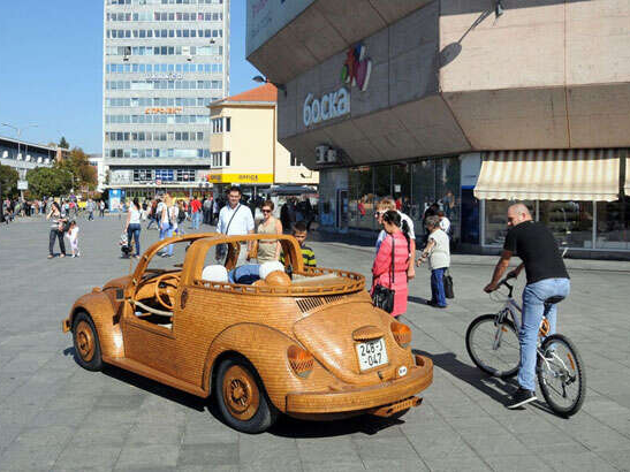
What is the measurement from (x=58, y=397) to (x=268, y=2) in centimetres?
2410

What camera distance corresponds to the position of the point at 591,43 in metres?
16.2

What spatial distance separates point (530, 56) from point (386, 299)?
12.4 m

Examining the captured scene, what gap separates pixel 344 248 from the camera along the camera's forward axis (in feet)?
76.7

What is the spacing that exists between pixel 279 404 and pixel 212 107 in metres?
54.0

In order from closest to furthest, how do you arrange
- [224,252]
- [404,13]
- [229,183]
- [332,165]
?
[224,252] → [404,13] → [332,165] → [229,183]

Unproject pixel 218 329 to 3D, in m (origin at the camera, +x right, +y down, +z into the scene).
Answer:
(-0.74, 0.72, 4.99)

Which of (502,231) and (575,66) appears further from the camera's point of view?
(502,231)

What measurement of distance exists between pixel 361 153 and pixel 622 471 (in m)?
23.2

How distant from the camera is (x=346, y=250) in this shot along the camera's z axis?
2240 cm

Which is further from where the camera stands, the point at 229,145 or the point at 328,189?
the point at 229,145

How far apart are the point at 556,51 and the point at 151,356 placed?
47.4 ft

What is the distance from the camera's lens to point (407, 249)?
23.9 ft

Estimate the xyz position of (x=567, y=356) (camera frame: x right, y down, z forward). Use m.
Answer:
(2.00, 0.96, 5.22)

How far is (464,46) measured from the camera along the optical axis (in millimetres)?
17485

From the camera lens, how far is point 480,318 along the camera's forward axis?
6.60 metres

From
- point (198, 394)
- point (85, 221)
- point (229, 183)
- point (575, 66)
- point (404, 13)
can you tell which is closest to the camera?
point (198, 394)

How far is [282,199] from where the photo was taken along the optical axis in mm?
53762

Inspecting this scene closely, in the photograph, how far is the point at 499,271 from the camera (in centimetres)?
584

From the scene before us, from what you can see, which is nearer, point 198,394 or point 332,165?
point 198,394

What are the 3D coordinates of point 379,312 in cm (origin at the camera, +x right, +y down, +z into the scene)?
(53, 63, 536)

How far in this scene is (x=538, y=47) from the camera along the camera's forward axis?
55.1 ft

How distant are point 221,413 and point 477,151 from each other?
16768 millimetres
